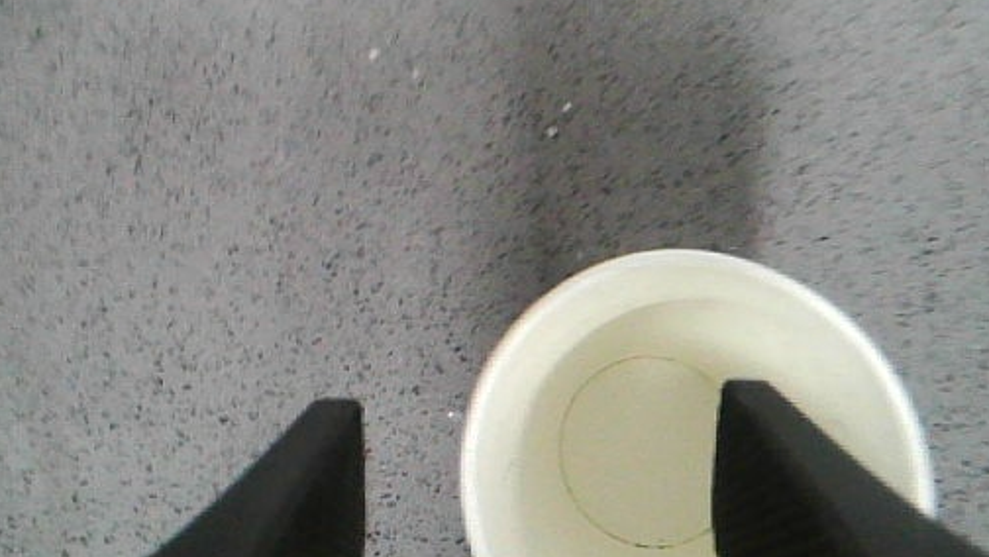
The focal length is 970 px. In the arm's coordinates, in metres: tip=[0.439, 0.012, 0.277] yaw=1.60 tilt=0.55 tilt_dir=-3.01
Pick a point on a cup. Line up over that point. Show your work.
Cup: at (593, 406)
Spot straight below the gripper: (556, 406)
Gap right in the image ~ 0.012 m
Gap up in the image ~ -0.001 m
Image right, in the arm's axes = (cos(yaw), sin(yaw)) = (cos(1.60), sin(1.60)) = (-0.029, 1.000)
Image up, in the arm's axes = (-sin(yaw), cos(yaw)) = (-1.000, -0.029)
Move = gap right * image right + gap up * image up = 0.012 * (-0.029, 1.000) + (-0.001) * (-1.000, -0.029) = (0.001, 0.012) m
Goal = tip + move = (0.439, 0.012) + (0.001, 0.012) = (0.440, 0.024) m
Length of the move = sqrt(0.001**2 + 0.012**2) = 0.012 m
Lined up to begin with (within 0.02 m)? 0.012 < 0.02, so yes
